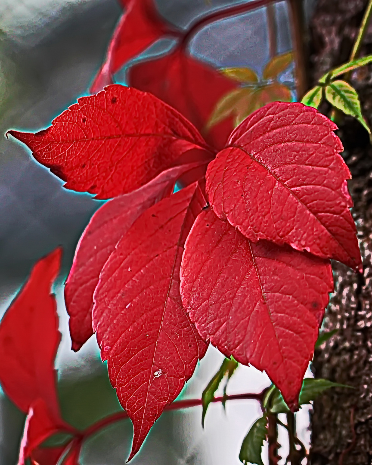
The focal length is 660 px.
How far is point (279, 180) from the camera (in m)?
0.21
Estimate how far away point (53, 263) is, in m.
0.32
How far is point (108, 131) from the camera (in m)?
0.23
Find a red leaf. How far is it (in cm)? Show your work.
Pixel: (149, 312)
Edges: (130, 457), (163, 199)
Size in the image = √((163 − 130)² + (457 − 199)²) = 260 px
Actual size ≈ 8.9 cm
Distance from the camera = focal length × actual size ÷ size in the image = 660 × 8.9 ÷ 260 = 22.6 cm
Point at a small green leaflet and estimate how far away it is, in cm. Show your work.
Pixel: (304, 395)
Edges: (268, 406), (350, 386)
Size in the image = √((350 − 268)² + (406 − 386)²) = 84 px
Actual size ≈ 3.5 cm
Distance from the camera = focal length × actual size ÷ size in the image = 660 × 3.5 ÷ 84 = 27.5 cm
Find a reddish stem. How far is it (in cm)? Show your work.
Pixel: (170, 406)
Edges: (82, 431), (262, 391)
Size in the image = √((262 − 82)² + (431 − 391)²) = 184 px
Actual size ≈ 8.9 cm
Distance from the camera = focal length × actual size ÷ size in the image = 660 × 8.9 ÷ 184 = 31.9 cm
